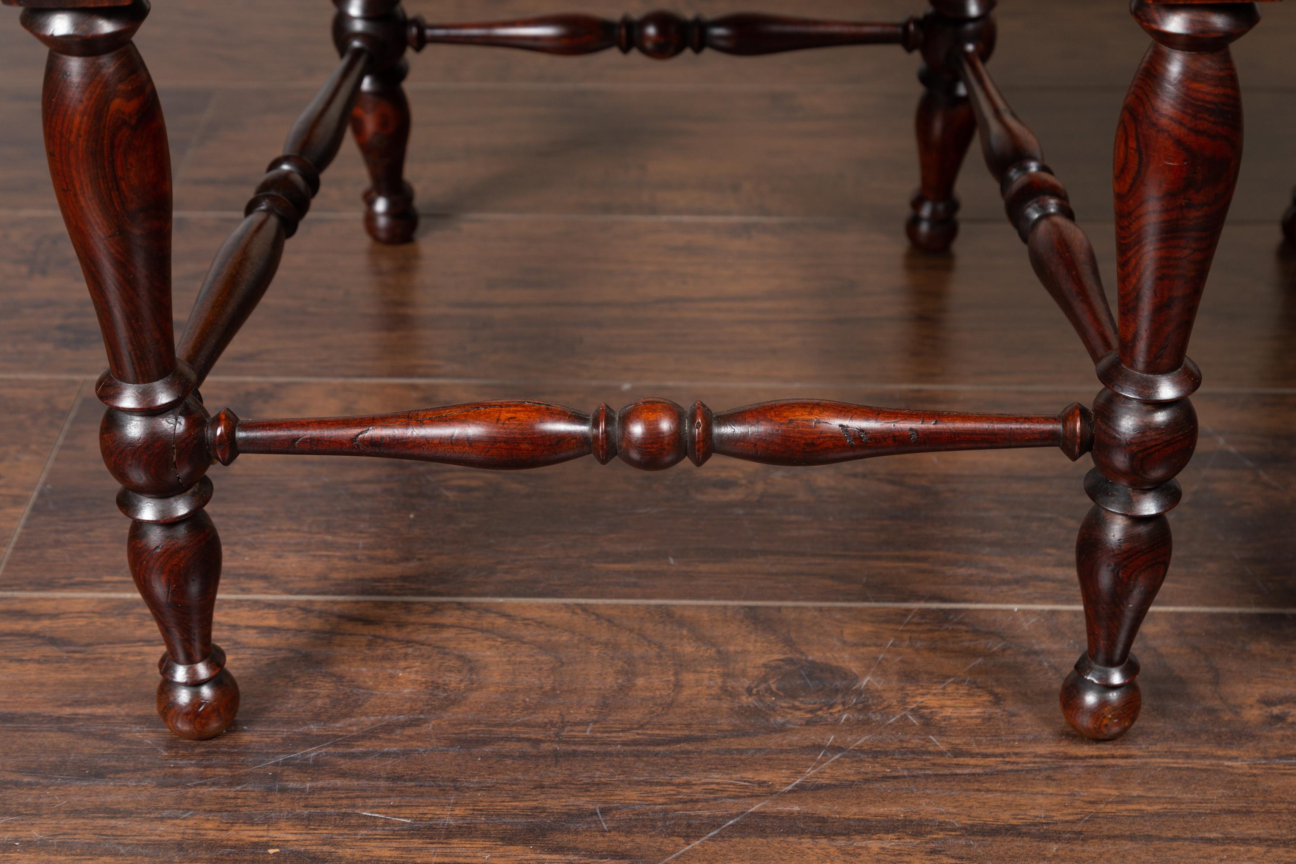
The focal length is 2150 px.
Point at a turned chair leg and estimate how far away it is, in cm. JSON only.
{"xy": [385, 156], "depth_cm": 135.4}
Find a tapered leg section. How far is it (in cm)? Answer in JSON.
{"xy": [1113, 617], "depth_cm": 95.5}
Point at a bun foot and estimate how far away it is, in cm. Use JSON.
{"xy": [198, 706], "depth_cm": 97.5}
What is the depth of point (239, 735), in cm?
99.2
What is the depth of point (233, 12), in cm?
182.7
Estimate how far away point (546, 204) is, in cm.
145.6
